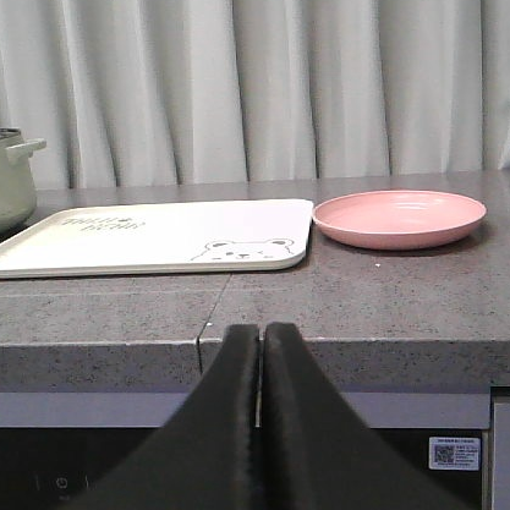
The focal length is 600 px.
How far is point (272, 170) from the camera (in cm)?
111.5
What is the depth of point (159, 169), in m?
1.129
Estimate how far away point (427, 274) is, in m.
0.588
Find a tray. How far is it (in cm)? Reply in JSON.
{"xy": [258, 235], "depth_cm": 74.0}
